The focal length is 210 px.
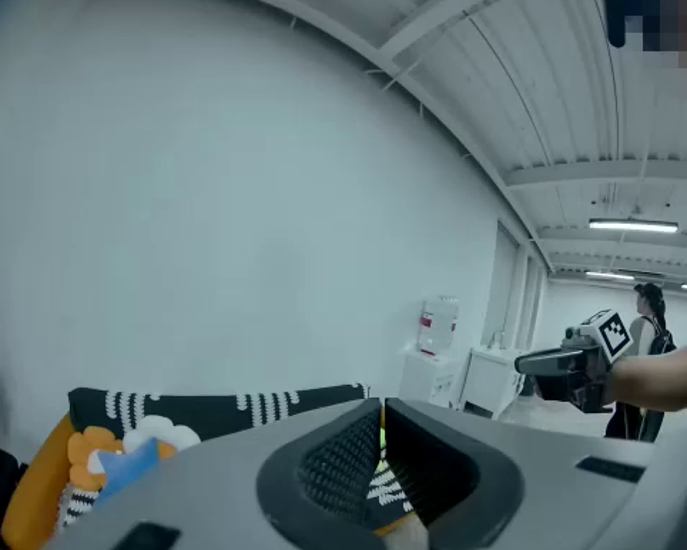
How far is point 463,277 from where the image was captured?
6.089ft

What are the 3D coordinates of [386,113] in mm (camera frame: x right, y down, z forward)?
(266, -1147, 1312)

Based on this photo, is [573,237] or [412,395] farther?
[573,237]

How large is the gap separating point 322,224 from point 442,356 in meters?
1.19

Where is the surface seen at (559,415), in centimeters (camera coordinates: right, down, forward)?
(303.0, 202.7, 177.1)

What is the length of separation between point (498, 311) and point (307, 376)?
9.524ft

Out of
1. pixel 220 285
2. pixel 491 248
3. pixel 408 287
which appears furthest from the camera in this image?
pixel 491 248

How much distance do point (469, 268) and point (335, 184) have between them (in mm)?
1554

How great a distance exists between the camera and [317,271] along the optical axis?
1.13 meters

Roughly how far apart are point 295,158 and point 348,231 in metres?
0.47

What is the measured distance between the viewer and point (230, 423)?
835 millimetres

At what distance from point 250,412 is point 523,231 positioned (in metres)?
4.28

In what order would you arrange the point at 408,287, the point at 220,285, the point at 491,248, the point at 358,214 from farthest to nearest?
1. the point at 491,248
2. the point at 408,287
3. the point at 358,214
4. the point at 220,285

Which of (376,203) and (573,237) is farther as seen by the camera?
(573,237)

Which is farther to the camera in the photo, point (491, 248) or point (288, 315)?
point (491, 248)

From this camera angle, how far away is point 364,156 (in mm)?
1240

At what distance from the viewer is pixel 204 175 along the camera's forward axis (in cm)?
84.3

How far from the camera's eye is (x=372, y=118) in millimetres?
1258

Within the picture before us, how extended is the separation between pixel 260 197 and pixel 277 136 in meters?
0.33

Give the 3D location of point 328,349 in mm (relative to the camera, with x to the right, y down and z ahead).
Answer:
(-91, 419, 1173)

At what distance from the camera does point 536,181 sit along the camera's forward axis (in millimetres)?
1677

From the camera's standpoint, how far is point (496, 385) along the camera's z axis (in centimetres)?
173.6

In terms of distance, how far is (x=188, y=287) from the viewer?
838 mm
